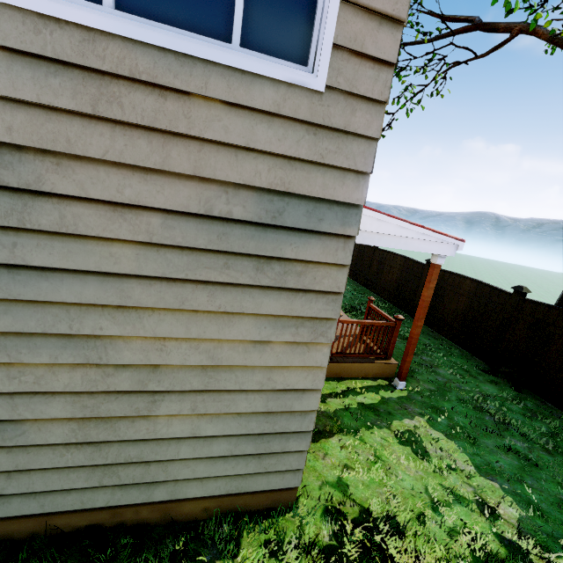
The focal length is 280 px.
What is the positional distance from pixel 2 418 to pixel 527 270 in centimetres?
5342

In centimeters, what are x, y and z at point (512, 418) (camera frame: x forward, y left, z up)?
(548, -449, -266)

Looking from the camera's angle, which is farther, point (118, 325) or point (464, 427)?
point (464, 427)

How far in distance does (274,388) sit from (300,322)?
2.26ft

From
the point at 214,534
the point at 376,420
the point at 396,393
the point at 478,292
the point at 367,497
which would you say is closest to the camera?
the point at 214,534

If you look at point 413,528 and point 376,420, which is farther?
point 376,420

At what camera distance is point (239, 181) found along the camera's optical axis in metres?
2.03

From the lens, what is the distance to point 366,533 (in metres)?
3.01

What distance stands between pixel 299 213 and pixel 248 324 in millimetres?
1006

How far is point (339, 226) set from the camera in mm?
2305

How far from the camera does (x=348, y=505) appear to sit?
3328mm

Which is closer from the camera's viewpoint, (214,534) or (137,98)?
(137,98)

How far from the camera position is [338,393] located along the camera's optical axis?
536cm

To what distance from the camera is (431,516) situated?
11.0 ft

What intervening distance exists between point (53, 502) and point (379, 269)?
1242cm

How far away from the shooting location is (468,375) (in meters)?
6.79

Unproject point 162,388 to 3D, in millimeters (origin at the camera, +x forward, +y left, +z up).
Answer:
(2375, 1006, -902)

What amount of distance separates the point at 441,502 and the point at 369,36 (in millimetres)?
4960

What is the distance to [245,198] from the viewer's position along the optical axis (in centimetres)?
209

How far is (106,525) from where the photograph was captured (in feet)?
8.85

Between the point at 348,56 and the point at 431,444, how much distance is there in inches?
204

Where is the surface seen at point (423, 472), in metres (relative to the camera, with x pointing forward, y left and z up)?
(3.94, -1.99, -2.67)

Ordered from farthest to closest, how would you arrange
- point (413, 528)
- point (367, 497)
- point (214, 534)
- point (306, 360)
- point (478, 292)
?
point (478, 292)
point (367, 497)
point (413, 528)
point (214, 534)
point (306, 360)
